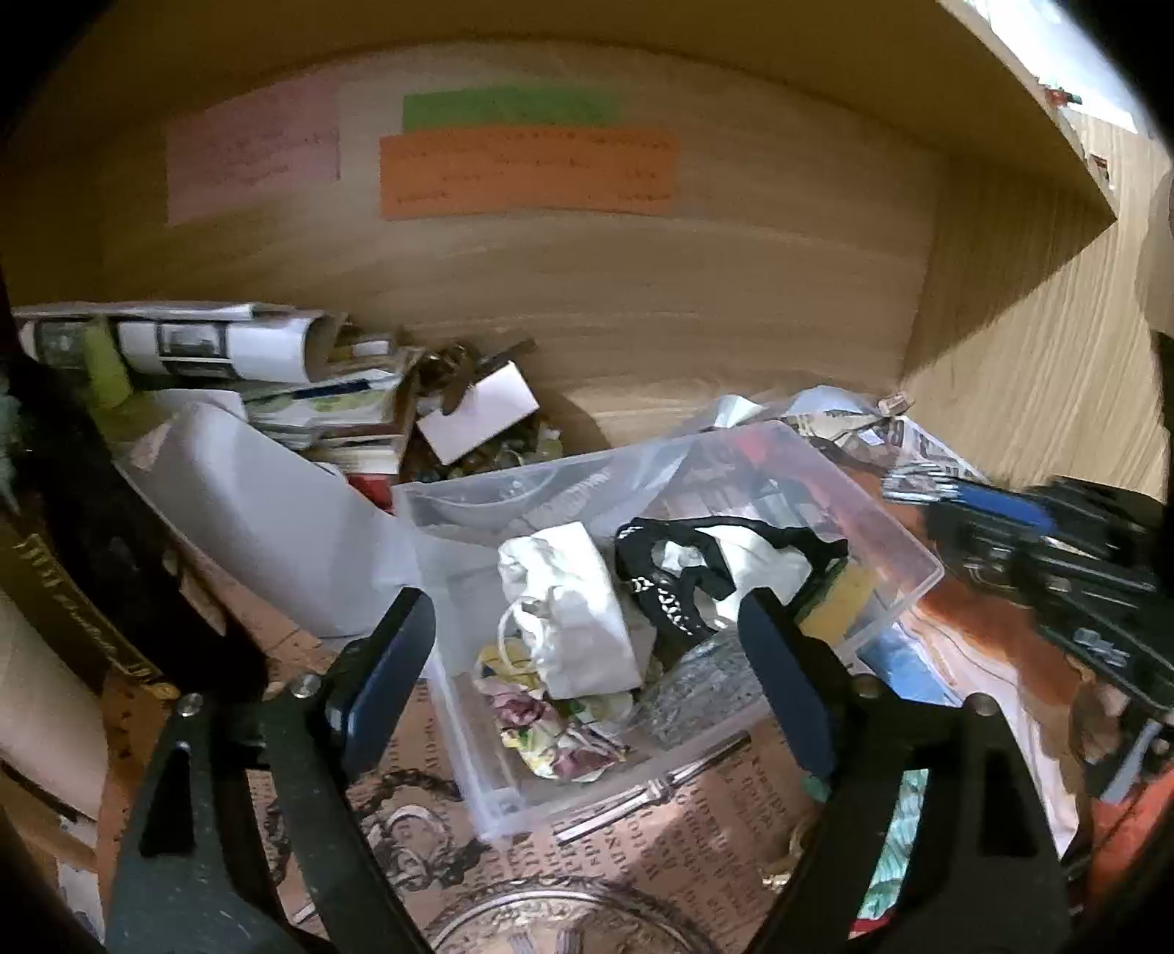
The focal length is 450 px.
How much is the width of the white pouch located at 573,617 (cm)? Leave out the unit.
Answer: 4.5
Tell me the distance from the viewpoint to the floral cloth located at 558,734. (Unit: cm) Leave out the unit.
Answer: 16.7
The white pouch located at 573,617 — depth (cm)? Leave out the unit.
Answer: 18.1
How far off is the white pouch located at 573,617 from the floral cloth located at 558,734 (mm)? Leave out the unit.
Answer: 52
